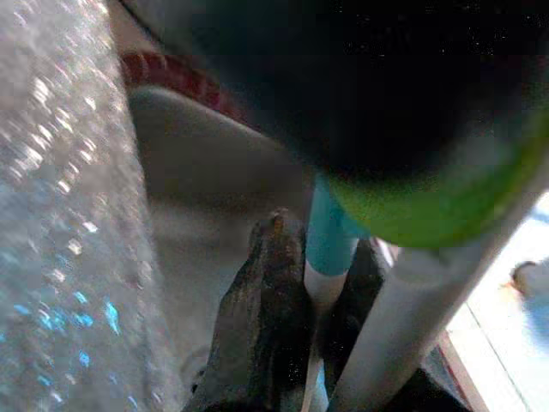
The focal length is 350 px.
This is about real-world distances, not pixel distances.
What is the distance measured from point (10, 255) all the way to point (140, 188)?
0.150 ft

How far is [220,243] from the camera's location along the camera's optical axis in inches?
16.08

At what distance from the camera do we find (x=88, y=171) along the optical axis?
10.6 cm

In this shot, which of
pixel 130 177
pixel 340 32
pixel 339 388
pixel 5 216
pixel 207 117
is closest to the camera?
pixel 340 32

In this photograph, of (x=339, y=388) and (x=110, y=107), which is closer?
(x=339, y=388)

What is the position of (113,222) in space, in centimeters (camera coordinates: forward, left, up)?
(10.2, 4.8, -0.6)

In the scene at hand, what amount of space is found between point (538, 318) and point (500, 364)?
65 mm

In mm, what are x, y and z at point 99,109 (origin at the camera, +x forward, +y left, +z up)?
(123, 63, 33)

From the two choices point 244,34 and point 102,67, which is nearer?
point 244,34

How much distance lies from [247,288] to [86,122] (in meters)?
0.089

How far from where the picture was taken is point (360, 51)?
43 millimetres

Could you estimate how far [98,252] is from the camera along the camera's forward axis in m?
0.094

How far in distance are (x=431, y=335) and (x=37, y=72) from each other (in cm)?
13.4

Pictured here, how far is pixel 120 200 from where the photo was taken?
109mm

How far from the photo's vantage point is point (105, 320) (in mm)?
85

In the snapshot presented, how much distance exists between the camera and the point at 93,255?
9.3 cm

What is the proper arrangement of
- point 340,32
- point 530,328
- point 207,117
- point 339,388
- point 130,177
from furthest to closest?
point 530,328 > point 207,117 > point 130,177 > point 339,388 > point 340,32

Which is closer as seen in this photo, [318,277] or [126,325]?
[318,277]

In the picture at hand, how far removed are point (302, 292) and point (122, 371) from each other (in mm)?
50

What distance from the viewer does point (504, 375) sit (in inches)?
14.80

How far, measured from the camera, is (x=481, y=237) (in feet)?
0.160

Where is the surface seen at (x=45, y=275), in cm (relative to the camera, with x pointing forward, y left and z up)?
(8.2, 5.5, -1.8)
